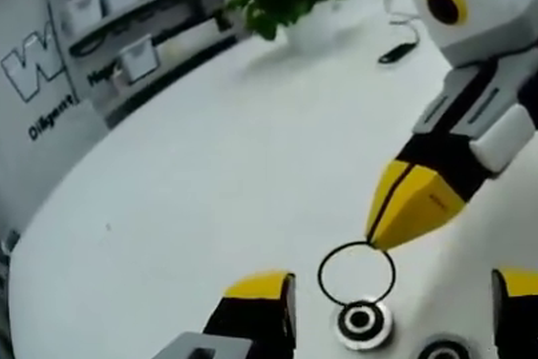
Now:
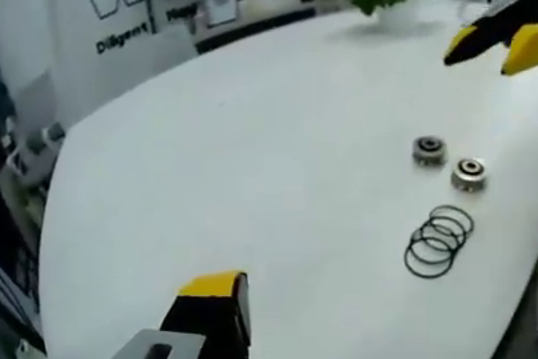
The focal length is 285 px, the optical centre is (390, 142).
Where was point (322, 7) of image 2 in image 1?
[241, 32]
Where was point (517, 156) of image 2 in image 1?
hidden
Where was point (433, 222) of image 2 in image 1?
out of view
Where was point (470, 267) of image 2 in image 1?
out of view
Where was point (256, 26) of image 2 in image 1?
[181, 68]
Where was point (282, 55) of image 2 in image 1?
[177, 121]
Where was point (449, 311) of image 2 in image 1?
out of view
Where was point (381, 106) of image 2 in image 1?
[284, 208]
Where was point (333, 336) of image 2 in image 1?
out of view
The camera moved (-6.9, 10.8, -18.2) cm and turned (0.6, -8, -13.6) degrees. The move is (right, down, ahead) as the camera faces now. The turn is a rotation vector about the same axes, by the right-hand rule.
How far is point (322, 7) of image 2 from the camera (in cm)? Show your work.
Match in image 1: (241, 32)
Lens distortion: too large to triangulate
Estimated depth ≈ 232.7 cm
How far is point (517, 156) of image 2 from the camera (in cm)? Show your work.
Match in image 1: hidden, so can't triangulate
Estimated depth ≈ 34.9 cm
